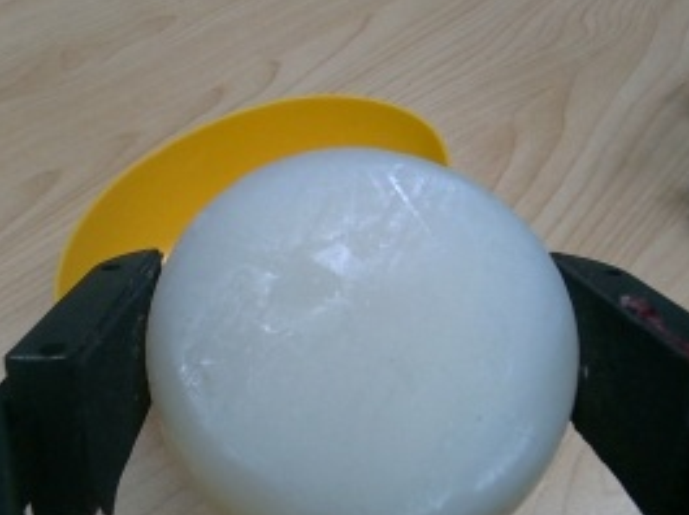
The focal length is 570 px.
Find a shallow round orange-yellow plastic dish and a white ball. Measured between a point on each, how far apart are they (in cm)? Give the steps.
Shallow round orange-yellow plastic dish: at (136, 219), depth: about 17.1 cm
White ball: at (362, 326), depth: about 7.6 cm
Gap across the image: about 6.1 cm
Depth gap = 17.1 - 7.6 = 9.5 cm
Distance = sqrt(gap across the image^2 + depth gap^2) = sqrt(6.1^2 + 9.5^2) = 11.3 cm
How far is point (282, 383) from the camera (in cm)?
7.4
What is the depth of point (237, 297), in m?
0.08
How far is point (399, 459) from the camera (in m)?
0.07
